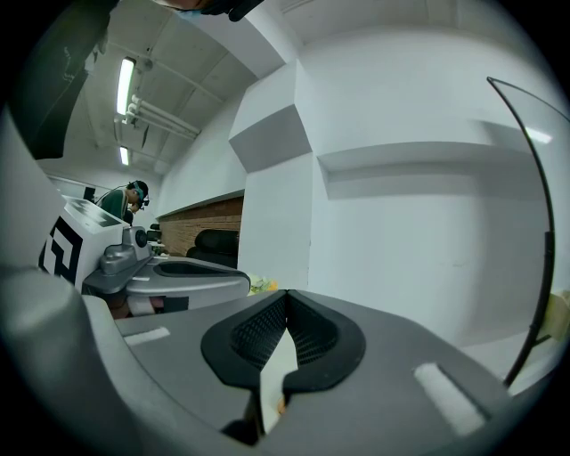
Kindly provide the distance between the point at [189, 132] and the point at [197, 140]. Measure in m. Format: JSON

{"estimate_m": 0.291}

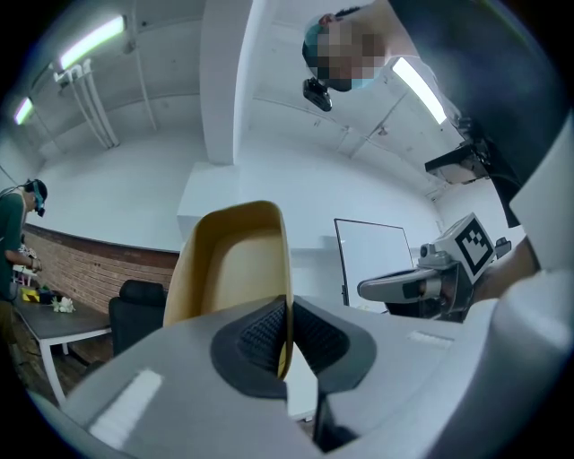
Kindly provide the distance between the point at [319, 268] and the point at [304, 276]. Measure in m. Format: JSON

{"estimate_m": 0.176}

